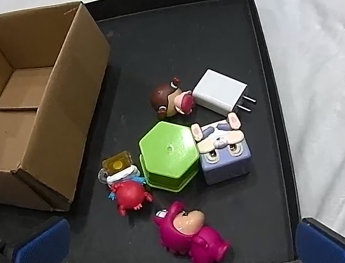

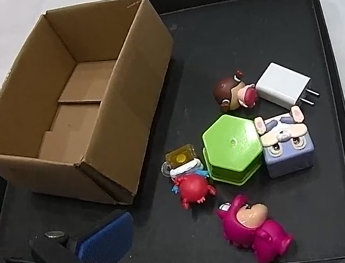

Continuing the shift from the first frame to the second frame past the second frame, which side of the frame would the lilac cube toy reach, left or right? right
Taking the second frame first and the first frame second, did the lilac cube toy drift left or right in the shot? left
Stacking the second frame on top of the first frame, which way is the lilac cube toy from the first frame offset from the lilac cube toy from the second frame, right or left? left
